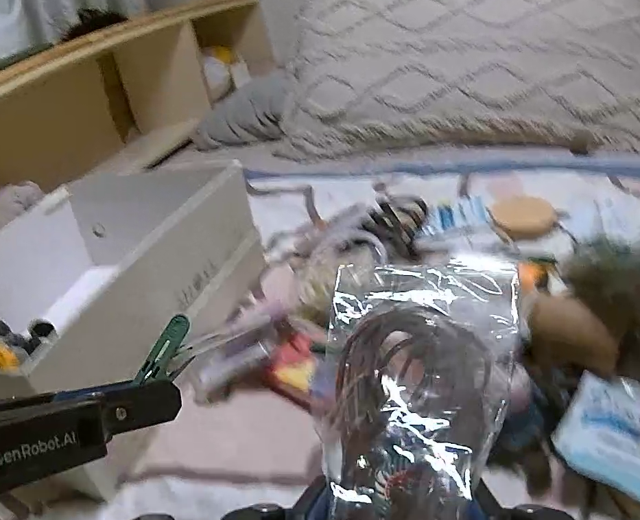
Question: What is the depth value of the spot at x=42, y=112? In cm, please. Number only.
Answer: 99

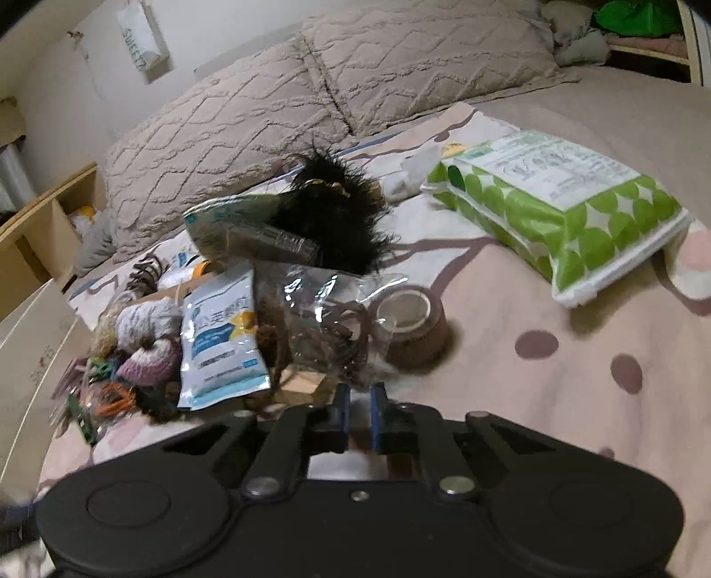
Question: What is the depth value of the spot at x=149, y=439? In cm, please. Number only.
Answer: 19

